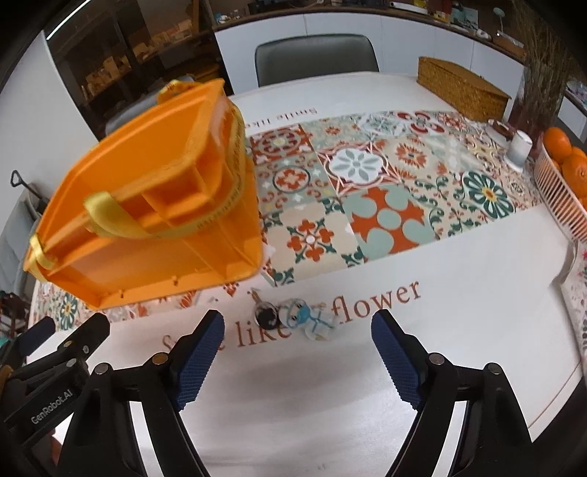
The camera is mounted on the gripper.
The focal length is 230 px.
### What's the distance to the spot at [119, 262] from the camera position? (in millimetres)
Roughly 173 millimetres.

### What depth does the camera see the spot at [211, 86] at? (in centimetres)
The camera is 19.5 centimetres from the spot at [211, 86].

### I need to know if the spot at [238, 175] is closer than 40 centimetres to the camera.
Yes

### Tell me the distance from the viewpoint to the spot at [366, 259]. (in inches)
Somewhere near 8.7 inches.

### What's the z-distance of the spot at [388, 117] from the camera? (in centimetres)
The camera is 35.0 centimetres from the spot at [388, 117].

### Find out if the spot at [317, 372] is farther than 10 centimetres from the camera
Yes

